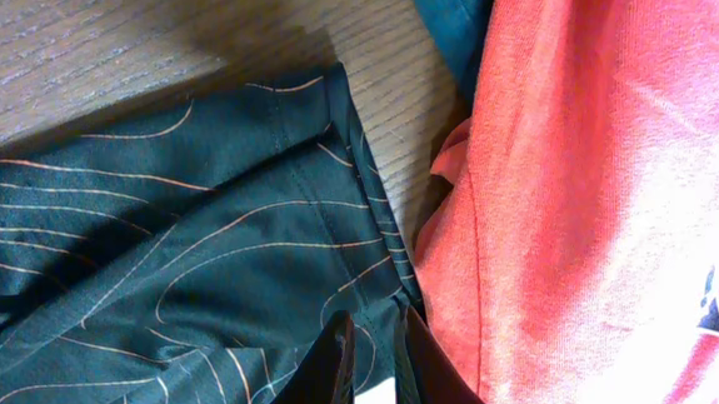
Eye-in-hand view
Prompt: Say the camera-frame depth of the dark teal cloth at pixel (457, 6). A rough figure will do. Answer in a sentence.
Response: That's 13 centimeters.

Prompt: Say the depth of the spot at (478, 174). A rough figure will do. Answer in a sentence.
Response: That's 14 centimeters.

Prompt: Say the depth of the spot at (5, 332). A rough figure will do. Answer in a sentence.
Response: That's 14 centimeters.

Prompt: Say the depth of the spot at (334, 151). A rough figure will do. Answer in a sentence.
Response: That's 15 centimeters.

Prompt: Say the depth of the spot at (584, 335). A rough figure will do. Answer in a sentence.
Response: That's 14 centimeters.

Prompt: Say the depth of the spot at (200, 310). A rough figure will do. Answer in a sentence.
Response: That's 16 centimeters.

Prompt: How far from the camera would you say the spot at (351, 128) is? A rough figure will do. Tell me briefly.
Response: Looks like 15 centimeters.

